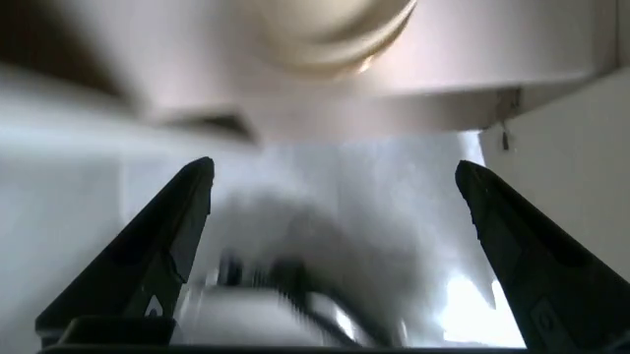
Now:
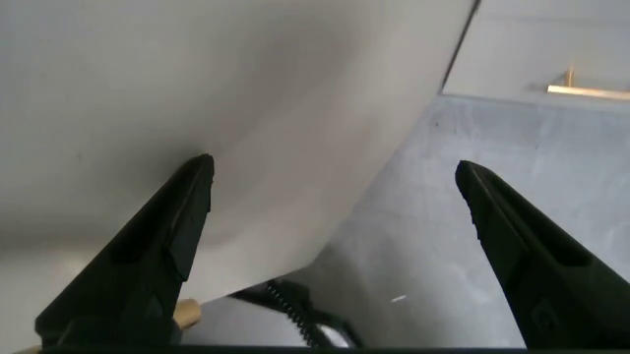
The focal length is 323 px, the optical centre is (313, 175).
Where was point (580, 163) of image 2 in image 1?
out of view
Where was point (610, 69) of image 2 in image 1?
out of view
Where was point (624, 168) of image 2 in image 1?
out of view
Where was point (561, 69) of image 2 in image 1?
out of view
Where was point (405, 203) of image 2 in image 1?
[459, 241]
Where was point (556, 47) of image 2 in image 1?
out of view
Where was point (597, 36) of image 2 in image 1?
out of view
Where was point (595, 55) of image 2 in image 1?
out of view
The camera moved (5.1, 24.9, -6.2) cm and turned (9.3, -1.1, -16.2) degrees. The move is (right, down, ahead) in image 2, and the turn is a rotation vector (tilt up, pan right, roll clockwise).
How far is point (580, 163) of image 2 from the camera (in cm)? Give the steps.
Match in image 1: out of view, so can't triangulate
Depth ≈ 60.6 cm
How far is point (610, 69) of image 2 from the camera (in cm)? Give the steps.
Match in image 1: out of view, so can't triangulate
Depth ≈ 43.4 cm
